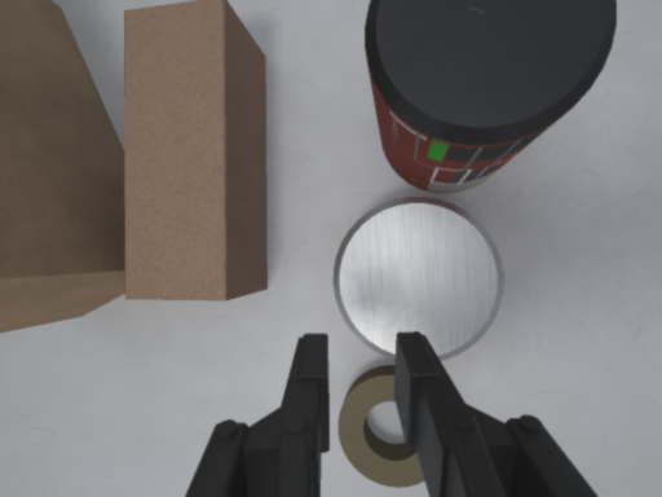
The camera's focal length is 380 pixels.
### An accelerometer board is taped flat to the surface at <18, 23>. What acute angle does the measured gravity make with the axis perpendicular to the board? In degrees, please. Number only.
90

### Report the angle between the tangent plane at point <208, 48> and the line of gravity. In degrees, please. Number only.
90

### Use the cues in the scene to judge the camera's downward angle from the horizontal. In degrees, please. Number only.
80

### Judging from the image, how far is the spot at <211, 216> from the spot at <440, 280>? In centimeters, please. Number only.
11.6

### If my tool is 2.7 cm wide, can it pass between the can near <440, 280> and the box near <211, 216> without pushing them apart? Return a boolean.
True

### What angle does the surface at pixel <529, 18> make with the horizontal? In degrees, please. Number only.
0

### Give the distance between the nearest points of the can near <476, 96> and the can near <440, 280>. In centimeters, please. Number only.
0.7

